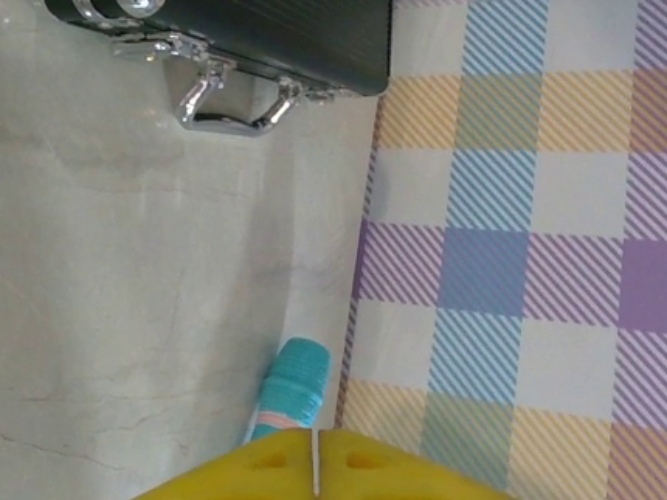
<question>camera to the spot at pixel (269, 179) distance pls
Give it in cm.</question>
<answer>About 44.4 centimeters.</answer>
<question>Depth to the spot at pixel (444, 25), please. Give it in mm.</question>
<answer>It's roughly 709 millimeters from the lens.</answer>
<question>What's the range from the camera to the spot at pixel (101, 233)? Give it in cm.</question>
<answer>Maybe 29.1 centimeters.</answer>
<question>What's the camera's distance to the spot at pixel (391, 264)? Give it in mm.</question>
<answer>The camera is 685 millimeters from the spot at pixel (391, 264).</answer>
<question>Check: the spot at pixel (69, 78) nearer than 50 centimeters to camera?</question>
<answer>Yes</answer>
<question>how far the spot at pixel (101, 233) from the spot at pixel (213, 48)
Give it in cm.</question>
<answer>I get 10.3 centimeters.</answer>
